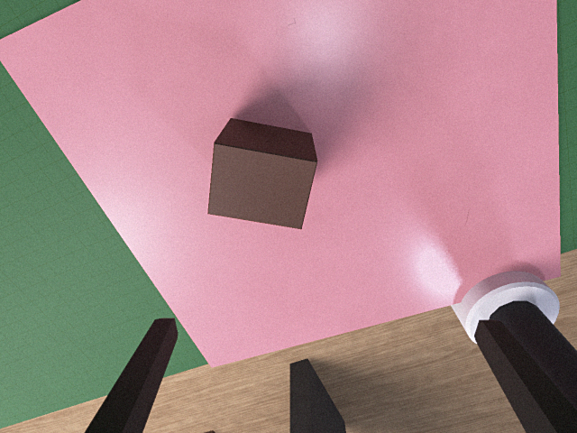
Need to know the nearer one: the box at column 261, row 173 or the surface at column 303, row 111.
the box at column 261, row 173
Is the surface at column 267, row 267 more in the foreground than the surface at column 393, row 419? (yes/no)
yes
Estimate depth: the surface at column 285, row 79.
~26.5 cm
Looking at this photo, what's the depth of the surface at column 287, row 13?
~24.5 cm
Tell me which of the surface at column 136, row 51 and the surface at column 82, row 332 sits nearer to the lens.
the surface at column 136, row 51
